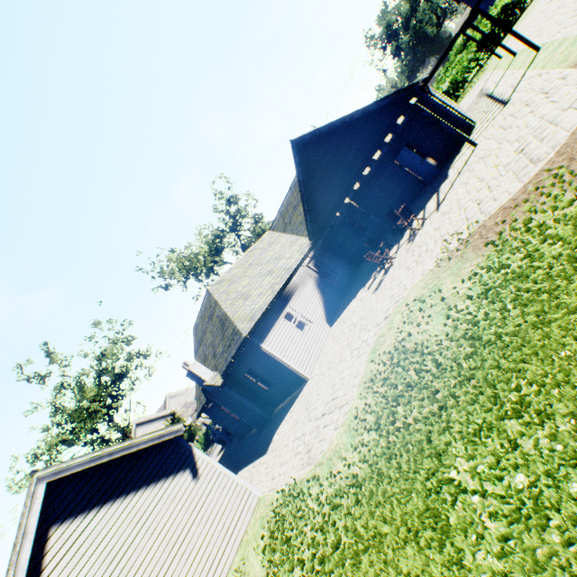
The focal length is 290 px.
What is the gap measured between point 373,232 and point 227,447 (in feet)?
67.4

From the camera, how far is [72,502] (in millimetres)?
7594

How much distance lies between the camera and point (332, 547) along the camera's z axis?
4.72m

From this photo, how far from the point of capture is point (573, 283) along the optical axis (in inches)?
140

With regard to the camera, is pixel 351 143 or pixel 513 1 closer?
pixel 351 143

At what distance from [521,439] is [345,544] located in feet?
10.2

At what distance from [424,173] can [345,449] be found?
47.8ft

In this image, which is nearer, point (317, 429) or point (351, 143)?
point (317, 429)

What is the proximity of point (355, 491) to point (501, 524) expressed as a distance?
2709mm

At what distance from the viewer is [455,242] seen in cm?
772

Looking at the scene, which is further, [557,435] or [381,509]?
[381,509]

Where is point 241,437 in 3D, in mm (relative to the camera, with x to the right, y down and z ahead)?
(-3250, 10247, 19812)

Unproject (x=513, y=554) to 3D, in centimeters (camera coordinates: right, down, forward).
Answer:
(195, 231, 250)

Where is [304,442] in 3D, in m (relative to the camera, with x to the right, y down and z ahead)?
(0.48, 4.70, 8.81)

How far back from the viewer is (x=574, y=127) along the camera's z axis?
585cm

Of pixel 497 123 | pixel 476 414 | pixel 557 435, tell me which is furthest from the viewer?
pixel 497 123

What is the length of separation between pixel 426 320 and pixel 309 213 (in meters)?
14.3

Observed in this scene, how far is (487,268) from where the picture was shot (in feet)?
18.1

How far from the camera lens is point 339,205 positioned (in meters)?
18.4

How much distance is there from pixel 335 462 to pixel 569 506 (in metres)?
4.64

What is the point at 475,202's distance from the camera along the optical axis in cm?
814

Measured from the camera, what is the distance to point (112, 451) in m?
8.17

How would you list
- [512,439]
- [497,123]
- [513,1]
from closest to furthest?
[512,439], [497,123], [513,1]
